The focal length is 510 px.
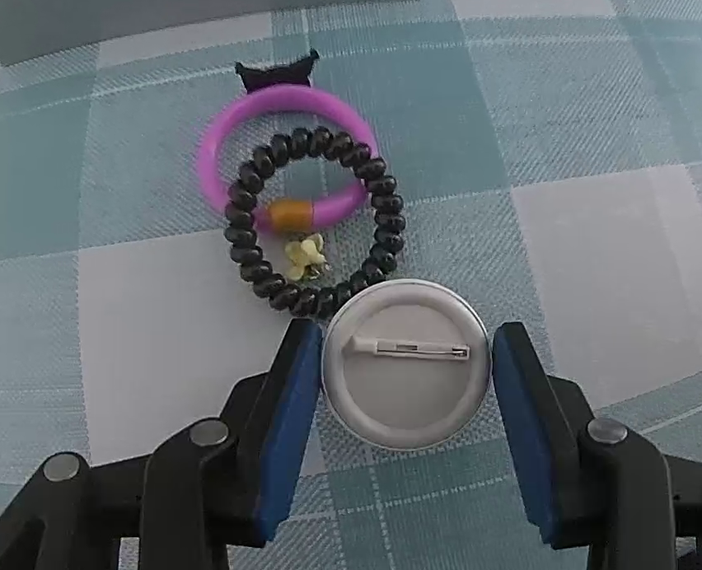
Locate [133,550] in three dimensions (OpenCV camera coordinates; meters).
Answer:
(-0.065, 0.079, 0.125)

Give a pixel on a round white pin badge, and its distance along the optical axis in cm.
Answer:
[402,365], 11.9 cm

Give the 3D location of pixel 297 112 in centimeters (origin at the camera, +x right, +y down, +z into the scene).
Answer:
(-1.8, -5.6, 16.0)

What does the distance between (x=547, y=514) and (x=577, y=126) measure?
0.458ft

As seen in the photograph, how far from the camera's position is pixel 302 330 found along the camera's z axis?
0.115 meters

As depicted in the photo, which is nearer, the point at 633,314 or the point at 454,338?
the point at 454,338

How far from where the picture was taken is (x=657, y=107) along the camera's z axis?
0.162 m

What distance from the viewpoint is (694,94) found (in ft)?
0.537

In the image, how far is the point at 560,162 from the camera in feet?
0.517

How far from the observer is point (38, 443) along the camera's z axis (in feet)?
0.441

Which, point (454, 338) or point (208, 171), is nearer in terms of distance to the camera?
point (454, 338)

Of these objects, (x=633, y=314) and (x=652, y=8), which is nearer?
(x=633, y=314)

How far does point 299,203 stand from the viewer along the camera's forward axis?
0.450 feet

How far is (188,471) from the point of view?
74 millimetres

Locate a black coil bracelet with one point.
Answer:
(316, 230)

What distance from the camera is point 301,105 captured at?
15.5 centimetres

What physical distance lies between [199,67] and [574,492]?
0.171 metres

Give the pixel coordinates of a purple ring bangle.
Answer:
(286, 156)

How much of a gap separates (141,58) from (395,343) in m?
0.141

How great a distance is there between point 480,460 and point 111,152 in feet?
0.502
